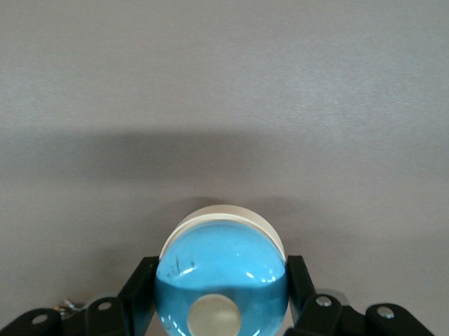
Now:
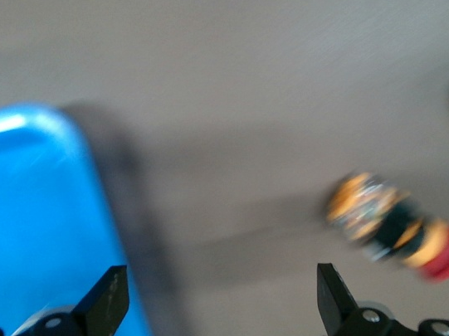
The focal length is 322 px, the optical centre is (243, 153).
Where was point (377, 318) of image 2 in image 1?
on the gripper
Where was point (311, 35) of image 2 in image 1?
[38, 154]
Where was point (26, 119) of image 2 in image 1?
out of view
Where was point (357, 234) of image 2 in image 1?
out of view
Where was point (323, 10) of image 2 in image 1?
[54, 132]
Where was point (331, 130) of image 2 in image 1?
[45, 256]
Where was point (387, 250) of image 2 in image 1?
out of view
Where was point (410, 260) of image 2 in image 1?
out of view
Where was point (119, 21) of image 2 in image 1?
out of view
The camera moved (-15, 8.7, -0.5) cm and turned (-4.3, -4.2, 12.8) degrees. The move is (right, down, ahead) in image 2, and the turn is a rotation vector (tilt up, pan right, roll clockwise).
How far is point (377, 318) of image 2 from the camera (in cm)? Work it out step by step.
Match in image 1: it moves with the camera, so can't triangulate
Depth ~ 10.1 cm
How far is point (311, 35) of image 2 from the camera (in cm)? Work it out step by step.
Match in image 1: (38, 154)
Lens distortion: small
Corrected for the turn = (38, 154) rotated by (4.3, 4.2, -12.8) degrees = (72, 171)
Shift in x = 72 - 311 = -239 px
Pixels from centre = 72 - 243 = -171 px
Depth = (focal length * move right - pixels from centre * move ahead) / shift = (322 * (-15) - (-171) * (-0.5)) / (-239) = (-4830 - 85.5) / (-239) = -4915.5 / (-239) = 20.6 cm
